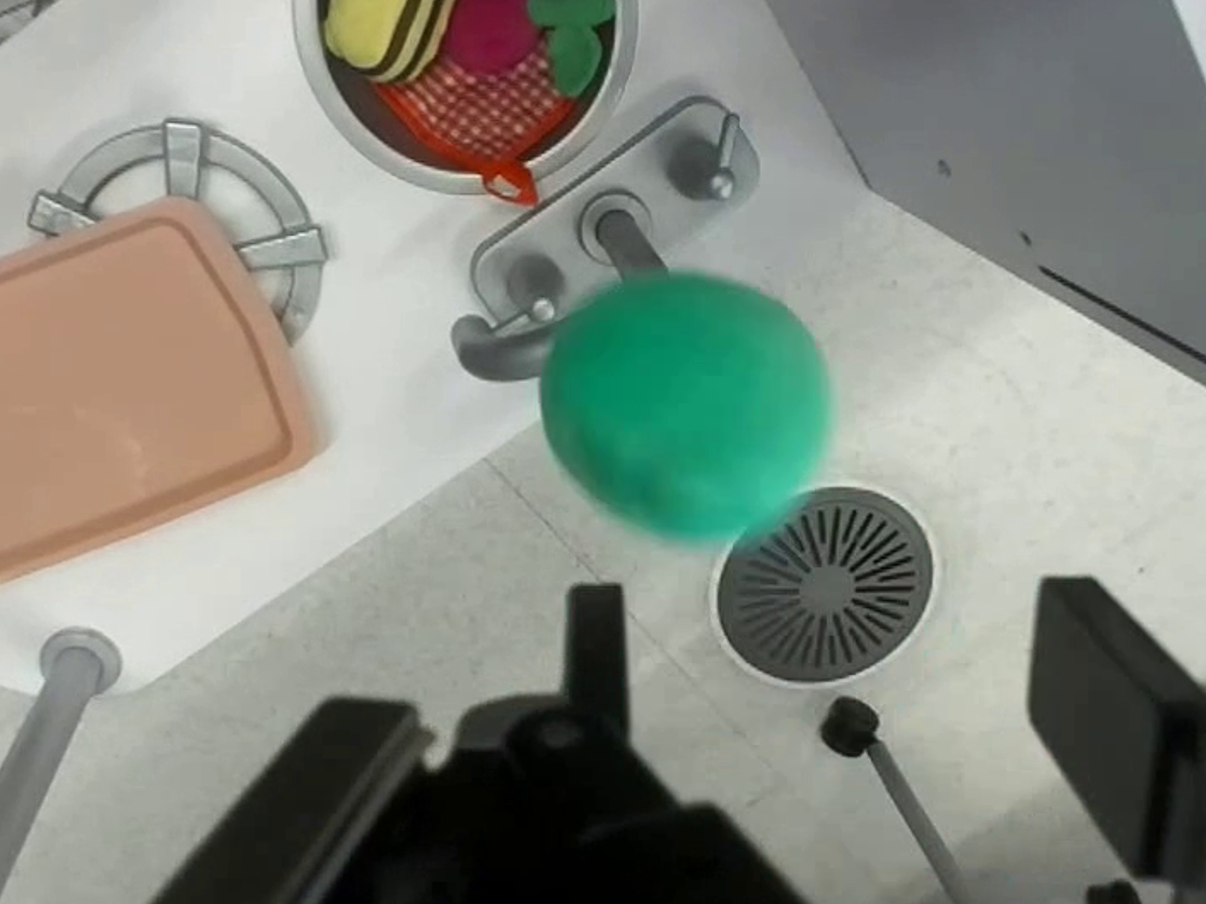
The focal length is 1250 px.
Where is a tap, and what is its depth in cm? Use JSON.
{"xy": [626, 231], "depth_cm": 60.4}
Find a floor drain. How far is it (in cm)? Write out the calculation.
Pixel: (822, 592)
Edge pixels: (737, 657), (920, 523)
Size in pixels = sqrt((920 - 737)^2 + (657 - 523)^2) = 227 px
True size ≈ 22.4 cm
Distance from the camera = focal length * true size / size in pixels = 1250 * 22.4 / 227 = 123.3 cm
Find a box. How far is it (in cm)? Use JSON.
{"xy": [1032, 149], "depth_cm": 39.2}
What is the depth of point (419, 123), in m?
0.627
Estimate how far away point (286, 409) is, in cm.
63.6
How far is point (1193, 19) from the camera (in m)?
0.264
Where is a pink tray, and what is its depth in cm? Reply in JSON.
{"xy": [52, 399], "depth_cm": 62.4}
